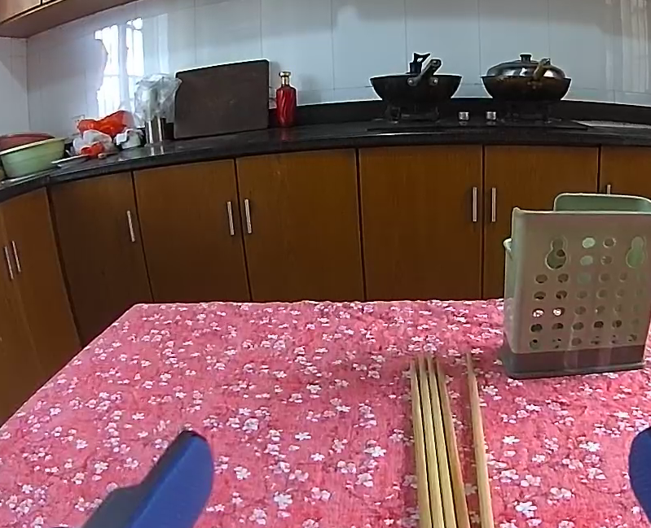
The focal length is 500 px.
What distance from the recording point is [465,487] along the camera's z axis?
26.9 cm

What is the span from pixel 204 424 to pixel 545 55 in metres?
1.953

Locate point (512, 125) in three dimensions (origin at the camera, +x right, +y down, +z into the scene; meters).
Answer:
(0.568, -0.442, 1.444)

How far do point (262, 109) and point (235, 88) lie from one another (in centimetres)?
15.1

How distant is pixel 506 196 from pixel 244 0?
1.348 m

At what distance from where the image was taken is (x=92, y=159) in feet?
6.047

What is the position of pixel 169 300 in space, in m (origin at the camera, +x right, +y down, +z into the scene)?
(-0.542, 0.118, 1.673)

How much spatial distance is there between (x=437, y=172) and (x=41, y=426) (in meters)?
1.279

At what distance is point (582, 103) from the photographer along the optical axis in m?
1.791

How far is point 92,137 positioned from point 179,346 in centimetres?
179.3

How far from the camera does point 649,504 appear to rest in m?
0.081

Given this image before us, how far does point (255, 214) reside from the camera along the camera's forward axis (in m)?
1.541

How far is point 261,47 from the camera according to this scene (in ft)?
6.296

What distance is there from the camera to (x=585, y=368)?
366 mm

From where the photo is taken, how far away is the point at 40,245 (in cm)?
157.7

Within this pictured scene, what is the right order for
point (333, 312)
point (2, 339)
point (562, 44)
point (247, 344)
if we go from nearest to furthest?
1. point (247, 344)
2. point (333, 312)
3. point (2, 339)
4. point (562, 44)

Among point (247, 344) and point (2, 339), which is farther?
point (2, 339)

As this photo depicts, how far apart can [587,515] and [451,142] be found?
1.296 metres

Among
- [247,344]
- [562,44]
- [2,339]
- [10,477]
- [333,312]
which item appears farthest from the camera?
[562,44]

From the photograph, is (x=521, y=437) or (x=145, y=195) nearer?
(x=521, y=437)

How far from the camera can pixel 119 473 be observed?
0.305 m

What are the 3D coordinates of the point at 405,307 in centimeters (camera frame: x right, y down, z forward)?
(8.6, 4.6, 53.4)
